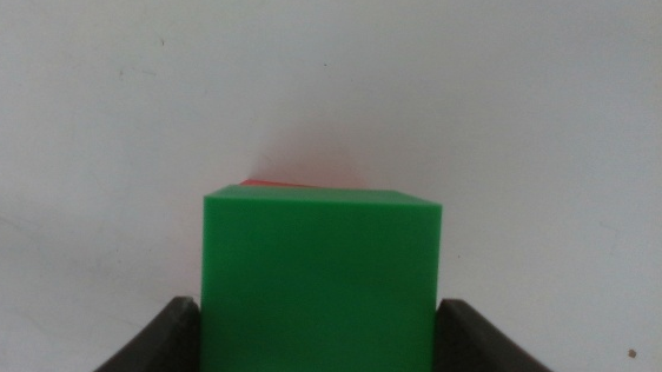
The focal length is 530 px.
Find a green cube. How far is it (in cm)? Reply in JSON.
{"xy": [323, 254], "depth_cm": 11.6}
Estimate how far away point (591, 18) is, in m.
0.202
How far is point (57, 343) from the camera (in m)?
0.216
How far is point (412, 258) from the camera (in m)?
0.117
